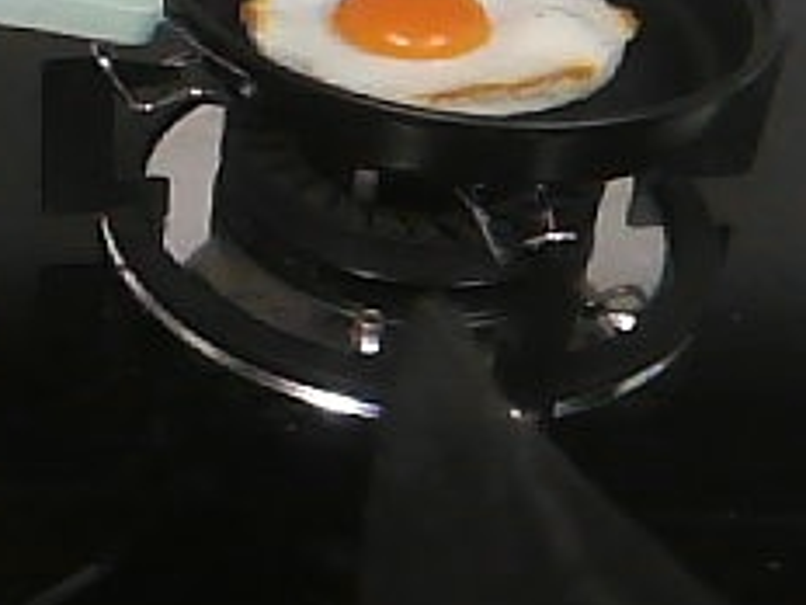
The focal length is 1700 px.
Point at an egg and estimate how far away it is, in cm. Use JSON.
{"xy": [446, 26], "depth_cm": 45.2}
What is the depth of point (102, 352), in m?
0.45
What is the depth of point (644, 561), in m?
0.09
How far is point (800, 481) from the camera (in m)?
0.43
